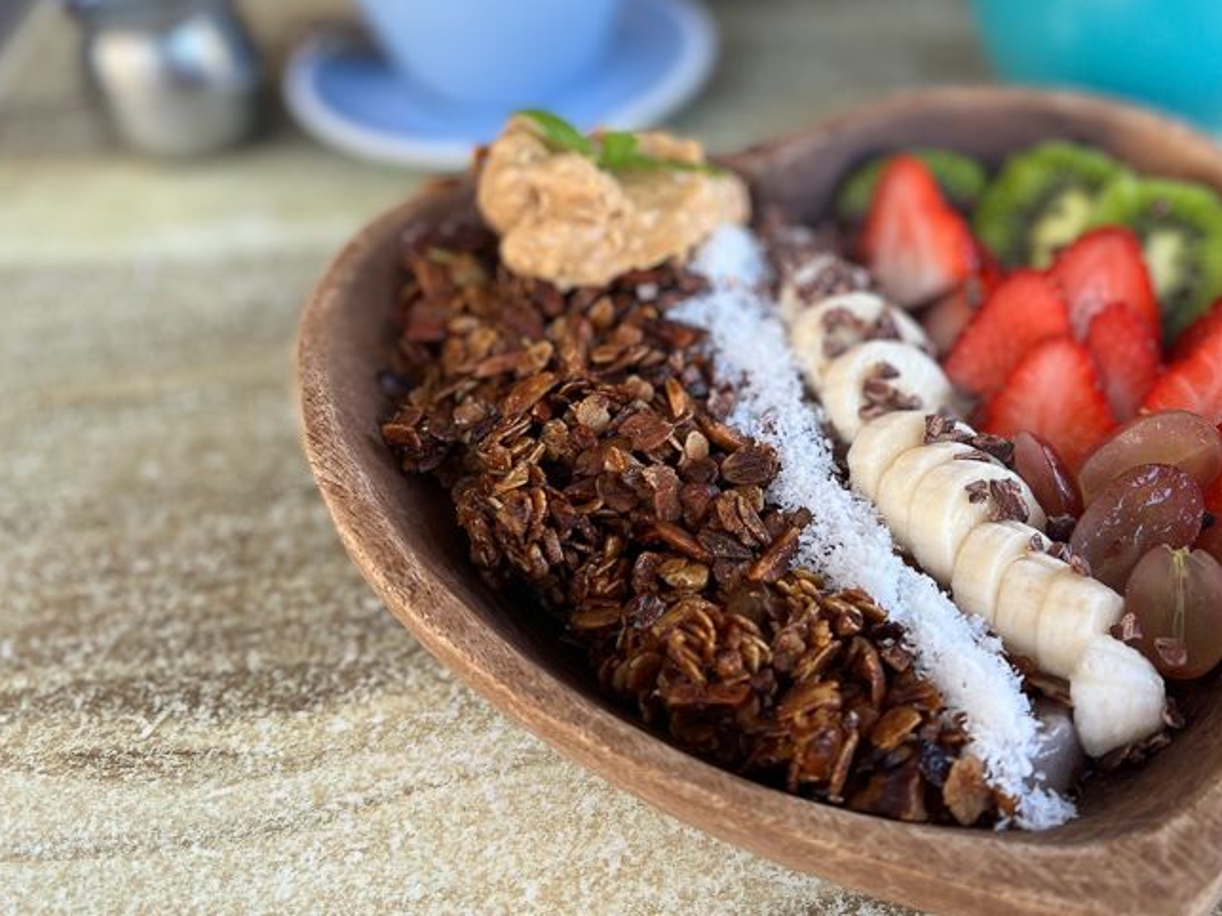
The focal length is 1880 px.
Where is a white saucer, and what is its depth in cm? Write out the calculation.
Position in the image: (453, 130)
Endpoints: (297, 118), (715, 50)
Span in the image = sqrt((715 - 297)^2 + (118 - 50)^2) = 423 px
Real span ≈ 15.3 cm
Distance = focal length * real span / span in the image = 1880 * 15.3 / 423 = 68.0 cm
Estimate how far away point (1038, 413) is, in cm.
47.3
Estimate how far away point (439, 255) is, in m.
0.50
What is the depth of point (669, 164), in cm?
51.0
